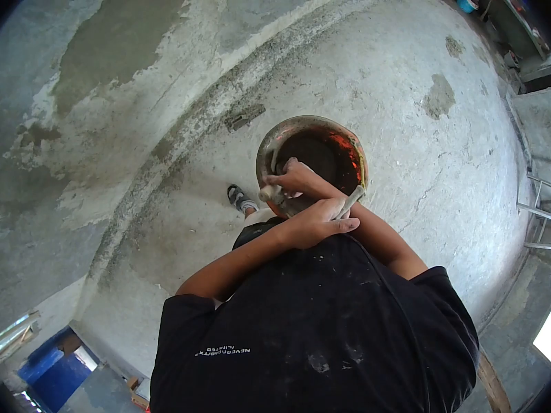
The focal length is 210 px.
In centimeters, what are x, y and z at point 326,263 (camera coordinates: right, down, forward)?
(8.6, 9.6, 34.3)

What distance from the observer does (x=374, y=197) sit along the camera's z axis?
1.38 meters

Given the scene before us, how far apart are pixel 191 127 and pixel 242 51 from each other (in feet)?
2.07

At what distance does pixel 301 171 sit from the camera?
0.47 meters

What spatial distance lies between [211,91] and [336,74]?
2.860 ft

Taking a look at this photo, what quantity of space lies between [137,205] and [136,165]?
0.36 metres

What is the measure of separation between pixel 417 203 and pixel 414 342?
5.006ft

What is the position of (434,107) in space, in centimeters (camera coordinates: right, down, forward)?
(126.0, -79.0, 119.2)

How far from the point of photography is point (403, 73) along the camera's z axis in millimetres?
1189

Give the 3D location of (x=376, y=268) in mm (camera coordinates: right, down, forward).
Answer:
(150, 92, 280)

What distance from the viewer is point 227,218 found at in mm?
1468

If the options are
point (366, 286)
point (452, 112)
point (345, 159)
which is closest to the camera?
point (366, 286)

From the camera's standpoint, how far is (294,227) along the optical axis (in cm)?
33.2

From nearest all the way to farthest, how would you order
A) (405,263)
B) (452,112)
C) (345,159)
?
(405,263), (345,159), (452,112)

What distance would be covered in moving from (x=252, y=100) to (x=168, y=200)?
3.118ft

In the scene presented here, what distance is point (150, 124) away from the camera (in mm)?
1057

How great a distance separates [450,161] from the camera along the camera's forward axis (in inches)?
50.08

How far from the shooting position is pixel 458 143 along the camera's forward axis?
123.0 centimetres

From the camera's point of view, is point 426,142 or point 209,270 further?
point 426,142

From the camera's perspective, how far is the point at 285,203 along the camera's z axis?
1.864 ft

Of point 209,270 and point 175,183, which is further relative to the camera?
point 175,183

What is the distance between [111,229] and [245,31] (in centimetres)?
180.3
